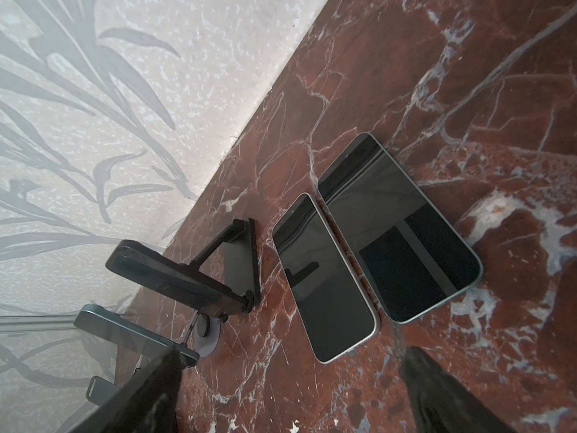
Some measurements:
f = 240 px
What's the distance to the spot at pixel (293, 23) from the camera position in cm? Digits only.
=> 37
how far away is the dark phone at (172, 279) from the camera in this shot
In cm, please. Digits only.
=> 26
Depth of the spot at pixel (492, 19) minus depth of the spot at pixel (485, 354) in cm? Digits only.
=> 4
Estimate, in the real 3D scene, the distance from the dark phone at (172, 279) to the marble table at (514, 112). In cm, please. Digits only.
=> 31
quick check: the spot at pixel (421, 273) or the spot at pixel (51, 47) closer to cam?
=> spot at pixel (421, 273)
